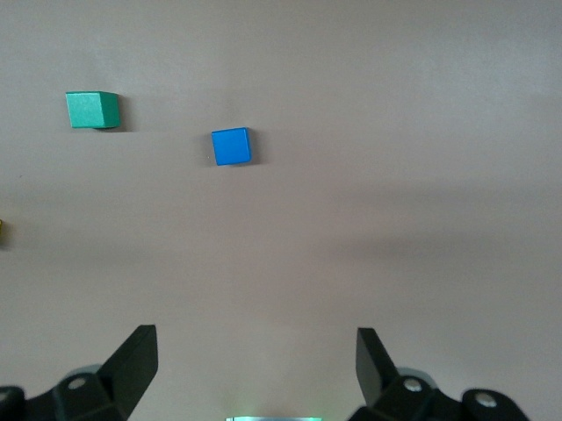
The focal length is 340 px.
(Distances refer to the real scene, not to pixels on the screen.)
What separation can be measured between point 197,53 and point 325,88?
0.651 feet

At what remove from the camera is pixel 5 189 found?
55.2 cm

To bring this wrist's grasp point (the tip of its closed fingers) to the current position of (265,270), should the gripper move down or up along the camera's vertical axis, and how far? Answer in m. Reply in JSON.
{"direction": "down", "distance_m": 0.043}

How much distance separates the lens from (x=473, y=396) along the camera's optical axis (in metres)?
0.099

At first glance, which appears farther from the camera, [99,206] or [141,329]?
[99,206]

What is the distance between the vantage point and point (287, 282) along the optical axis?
60.2 centimetres

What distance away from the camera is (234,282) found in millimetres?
601

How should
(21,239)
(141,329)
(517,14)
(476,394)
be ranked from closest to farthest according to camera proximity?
(476,394), (141,329), (517,14), (21,239)

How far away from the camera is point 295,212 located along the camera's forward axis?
1.866 feet

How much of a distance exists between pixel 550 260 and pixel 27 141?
2.958ft

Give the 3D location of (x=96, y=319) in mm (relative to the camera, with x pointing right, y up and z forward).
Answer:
(-343, -198, 618)

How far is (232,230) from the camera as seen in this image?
575mm

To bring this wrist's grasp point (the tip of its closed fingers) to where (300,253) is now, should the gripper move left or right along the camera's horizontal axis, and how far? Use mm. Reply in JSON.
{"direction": "right", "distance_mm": 41}

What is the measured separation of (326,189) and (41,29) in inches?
19.13

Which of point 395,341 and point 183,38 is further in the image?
point 395,341

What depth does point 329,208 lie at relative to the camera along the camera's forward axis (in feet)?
1.862

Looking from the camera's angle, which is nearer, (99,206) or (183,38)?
(183,38)

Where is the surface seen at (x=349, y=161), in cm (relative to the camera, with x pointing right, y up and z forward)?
(10.7, 8.1, 54.8)

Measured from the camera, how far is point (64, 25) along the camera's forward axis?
1.608ft

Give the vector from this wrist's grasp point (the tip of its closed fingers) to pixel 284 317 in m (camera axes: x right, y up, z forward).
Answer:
(0.014, -0.133, 0.457)

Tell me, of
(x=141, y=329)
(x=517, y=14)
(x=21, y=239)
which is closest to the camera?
(x=141, y=329)

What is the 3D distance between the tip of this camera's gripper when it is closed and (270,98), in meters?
0.427

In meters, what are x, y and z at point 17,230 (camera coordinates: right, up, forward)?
(-0.451, -0.031, 0.571)

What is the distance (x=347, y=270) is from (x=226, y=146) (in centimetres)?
29.7

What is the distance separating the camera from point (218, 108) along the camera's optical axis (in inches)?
20.62

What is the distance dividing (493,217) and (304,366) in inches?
17.12

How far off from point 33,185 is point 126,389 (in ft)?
1.857
